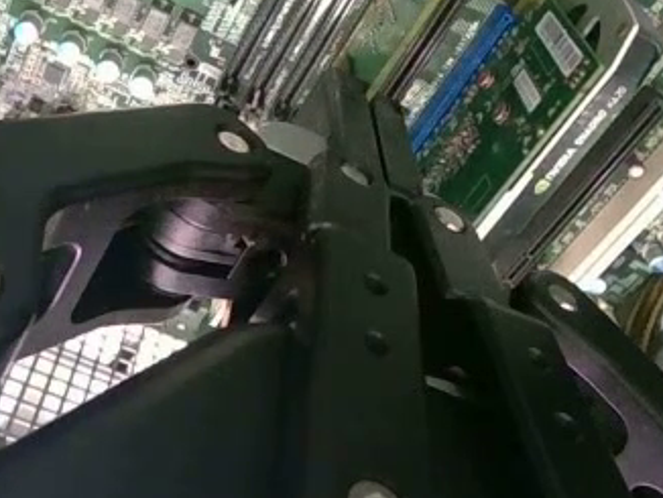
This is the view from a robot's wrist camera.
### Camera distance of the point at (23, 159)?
9.0 centimetres

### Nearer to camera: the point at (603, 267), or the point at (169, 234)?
the point at (169, 234)

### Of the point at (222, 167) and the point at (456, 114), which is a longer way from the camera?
the point at (456, 114)

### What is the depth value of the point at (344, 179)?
13.0 centimetres

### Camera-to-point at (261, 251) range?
12.3 centimetres

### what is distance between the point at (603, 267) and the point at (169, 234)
22.8 centimetres

